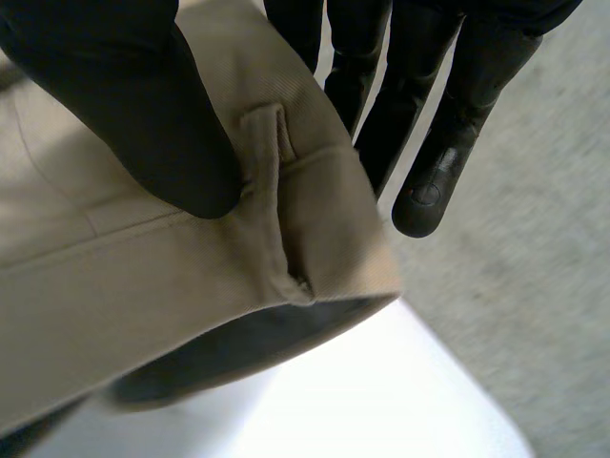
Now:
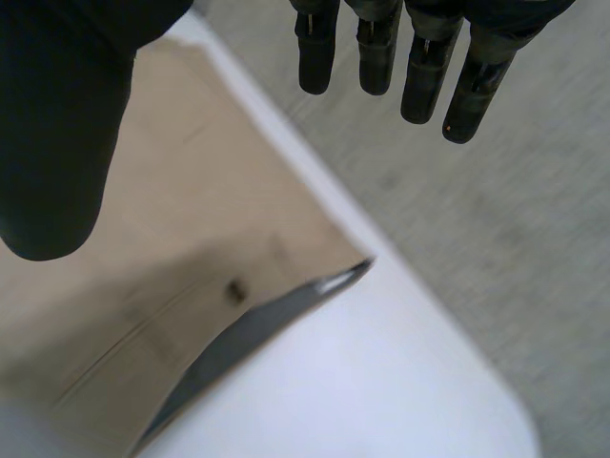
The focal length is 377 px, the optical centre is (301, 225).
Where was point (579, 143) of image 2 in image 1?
[546, 186]
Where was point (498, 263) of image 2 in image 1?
[485, 294]
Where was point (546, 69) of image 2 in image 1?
[513, 123]
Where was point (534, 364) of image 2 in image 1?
[525, 387]
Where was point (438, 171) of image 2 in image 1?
hidden
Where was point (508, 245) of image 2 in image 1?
[493, 278]
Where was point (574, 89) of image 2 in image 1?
[538, 140]
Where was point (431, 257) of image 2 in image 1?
[424, 290]
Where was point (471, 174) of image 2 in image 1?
[455, 214]
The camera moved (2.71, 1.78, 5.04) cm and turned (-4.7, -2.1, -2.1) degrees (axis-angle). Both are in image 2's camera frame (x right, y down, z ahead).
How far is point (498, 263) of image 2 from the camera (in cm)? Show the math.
Match in image 1: (485, 294)
Lens distortion: small
Corrected for the turn = (485, 294) rotated by (4.7, 2.1, 2.1) degrees = (498, 270)
Parallax in y = 270 - 263 = 7 px, too small to triangulate
Depth: about 57.7 cm
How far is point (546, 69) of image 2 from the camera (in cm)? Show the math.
Match in image 1: (513, 123)
Lens distortion: small
Corrected for the turn = (513, 123) rotated by (4.7, 2.1, 2.1) degrees = (542, 95)
Parallax in y = 95 - 69 = 26 px
Pixels from centre = 95 - 225 = -130 px
Depth = (focal length * move down - pixels from centre * move ahead) / parallax = (377 * 1.78 - (-130) * 5.04) / 26 = (671.06 - (-655.2)) / 26 = 1326.26 / 26 = 51.0 cm
